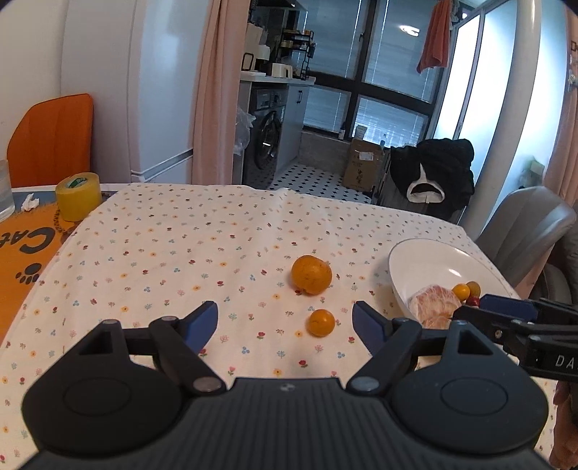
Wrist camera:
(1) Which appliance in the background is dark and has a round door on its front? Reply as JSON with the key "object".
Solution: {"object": "washing machine"}
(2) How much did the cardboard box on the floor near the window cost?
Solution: The photo can't show what the cardboard box cost, so I can't tell.
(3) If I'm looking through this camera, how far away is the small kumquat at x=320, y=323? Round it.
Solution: about 24 cm
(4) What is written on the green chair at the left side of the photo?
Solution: The chair at the left is orange, not green, and no writing can be seen on it.
